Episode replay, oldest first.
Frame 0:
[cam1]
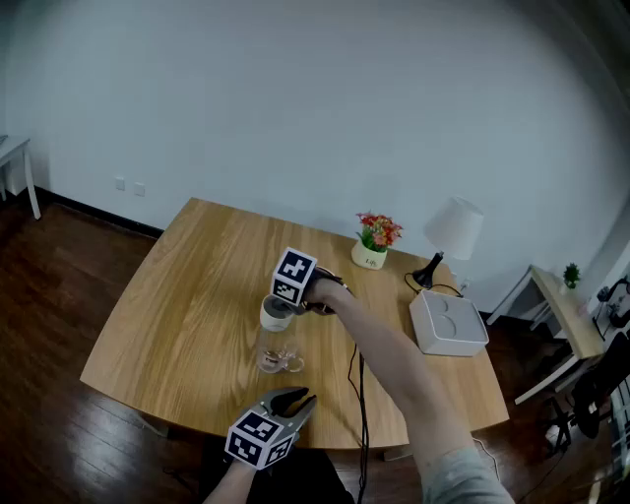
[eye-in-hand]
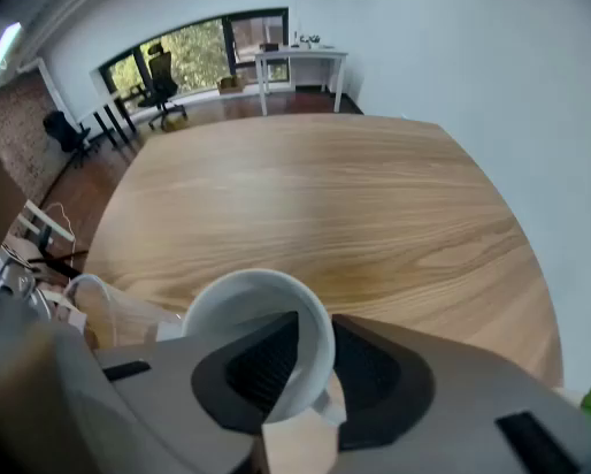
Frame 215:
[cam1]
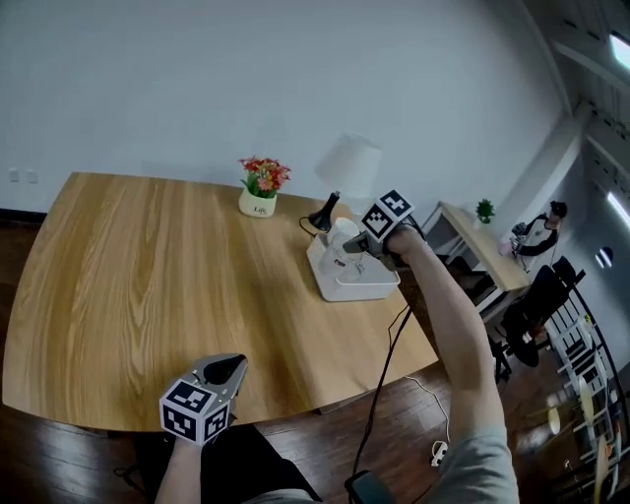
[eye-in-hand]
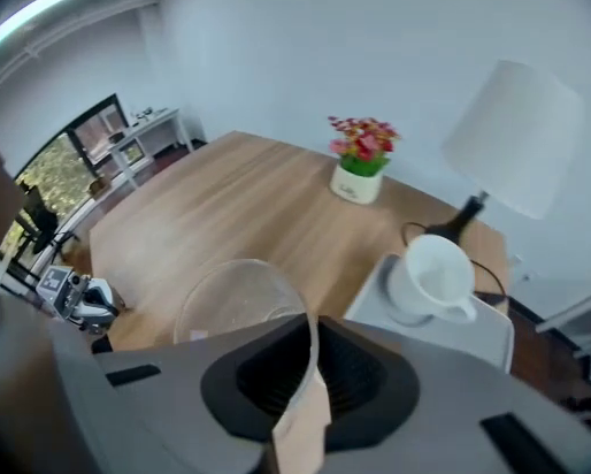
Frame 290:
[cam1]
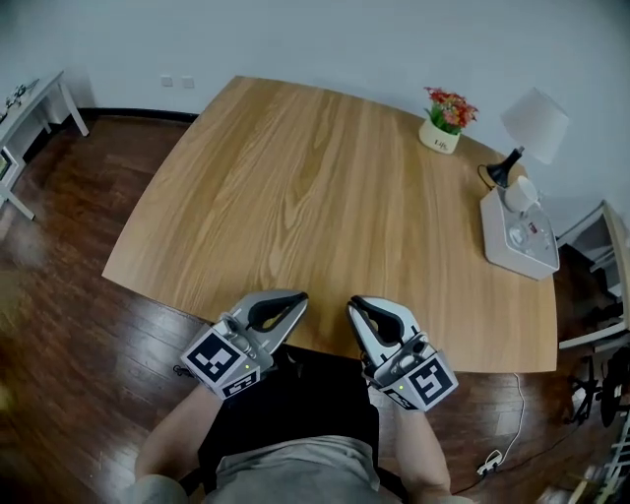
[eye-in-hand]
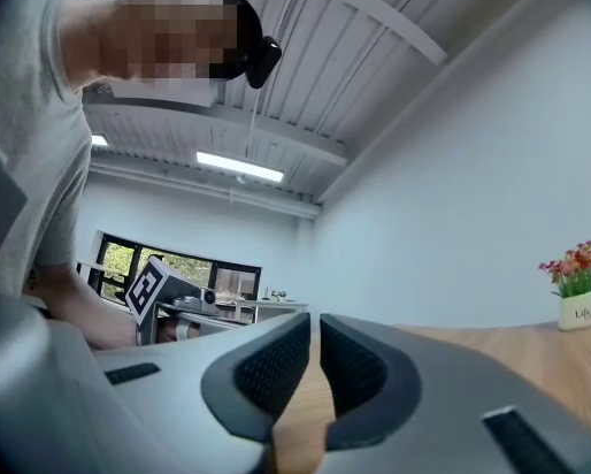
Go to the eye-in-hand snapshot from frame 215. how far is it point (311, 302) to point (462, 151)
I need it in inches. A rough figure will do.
13 inches.
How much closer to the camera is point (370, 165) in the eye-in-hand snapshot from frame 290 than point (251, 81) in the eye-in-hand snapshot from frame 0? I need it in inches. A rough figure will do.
23 inches.
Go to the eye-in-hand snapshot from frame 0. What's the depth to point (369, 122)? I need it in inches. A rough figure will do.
13 inches.
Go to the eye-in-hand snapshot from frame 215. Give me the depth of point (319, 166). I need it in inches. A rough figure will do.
20 inches.
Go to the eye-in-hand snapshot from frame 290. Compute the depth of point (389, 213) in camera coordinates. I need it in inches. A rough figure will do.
63 inches.
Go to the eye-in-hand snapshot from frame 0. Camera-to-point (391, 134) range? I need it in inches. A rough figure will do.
12 inches.
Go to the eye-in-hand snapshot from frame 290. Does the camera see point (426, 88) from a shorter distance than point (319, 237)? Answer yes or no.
Yes.
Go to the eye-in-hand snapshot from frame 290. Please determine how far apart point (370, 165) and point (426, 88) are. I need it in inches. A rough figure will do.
44 inches.
